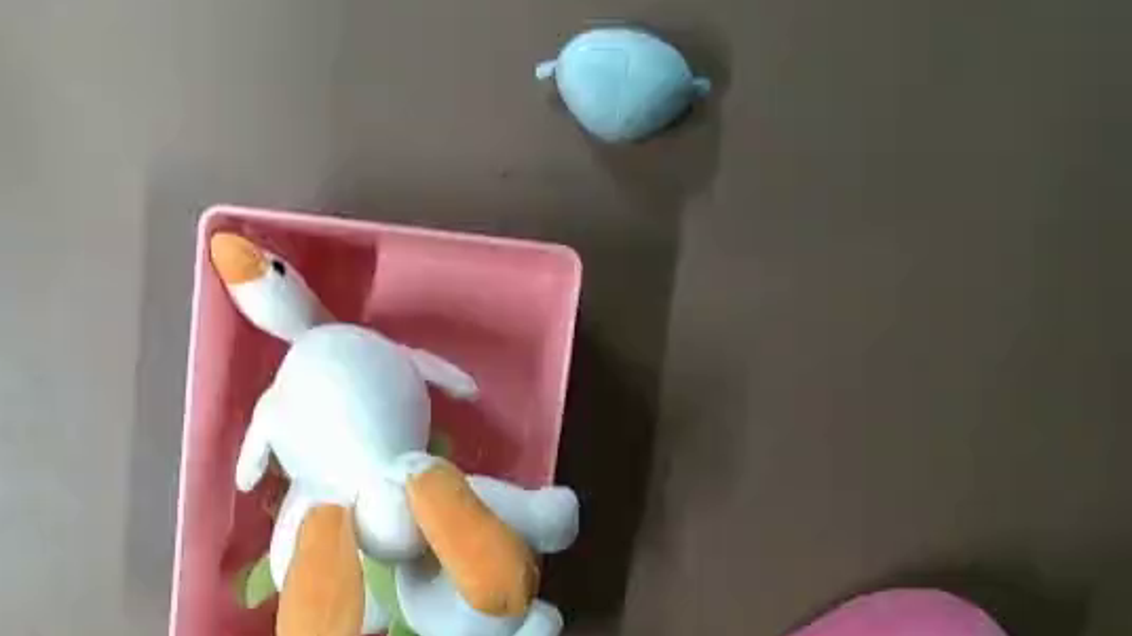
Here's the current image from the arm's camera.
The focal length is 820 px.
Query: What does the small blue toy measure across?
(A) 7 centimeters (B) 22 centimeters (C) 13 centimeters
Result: A
